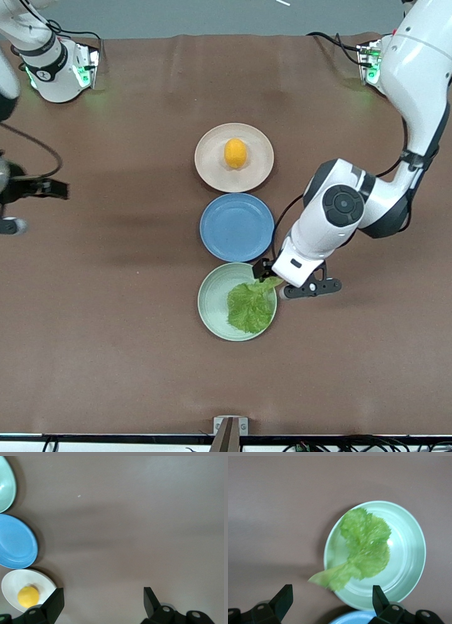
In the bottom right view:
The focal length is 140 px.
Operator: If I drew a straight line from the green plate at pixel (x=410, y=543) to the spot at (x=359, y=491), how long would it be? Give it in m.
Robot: 0.144 meters
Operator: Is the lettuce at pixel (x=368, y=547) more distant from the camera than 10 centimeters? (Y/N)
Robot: Y
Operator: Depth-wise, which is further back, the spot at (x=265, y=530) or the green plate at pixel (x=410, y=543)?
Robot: The green plate at pixel (x=410, y=543)
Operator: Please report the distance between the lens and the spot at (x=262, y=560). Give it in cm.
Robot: 22.4 centimeters
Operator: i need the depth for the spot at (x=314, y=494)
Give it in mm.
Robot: 235 millimeters
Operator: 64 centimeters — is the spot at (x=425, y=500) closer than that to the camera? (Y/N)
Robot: Y
